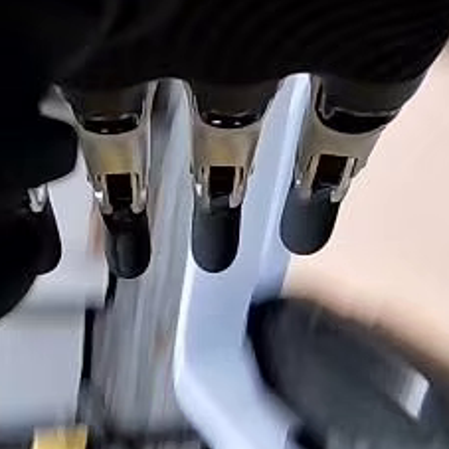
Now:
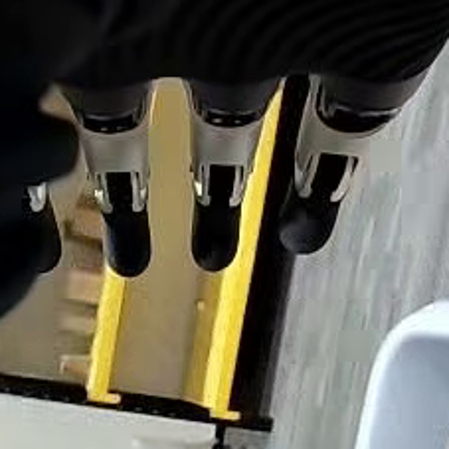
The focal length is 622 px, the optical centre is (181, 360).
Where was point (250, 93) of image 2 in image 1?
on the gripper
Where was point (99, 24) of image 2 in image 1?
on the gripper
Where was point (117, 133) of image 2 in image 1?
on the gripper
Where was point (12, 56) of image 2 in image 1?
on the gripper
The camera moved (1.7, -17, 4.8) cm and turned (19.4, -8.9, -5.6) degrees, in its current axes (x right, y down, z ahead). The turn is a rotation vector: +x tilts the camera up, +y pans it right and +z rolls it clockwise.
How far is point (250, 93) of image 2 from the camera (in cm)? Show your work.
Match in image 1: it moves with the camera, so can't triangulate
Depth by eye ≈ 12.8 cm
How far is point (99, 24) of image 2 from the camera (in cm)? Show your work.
Match in image 1: it moves with the camera, so can't triangulate
Depth by eye ≈ 6.5 cm
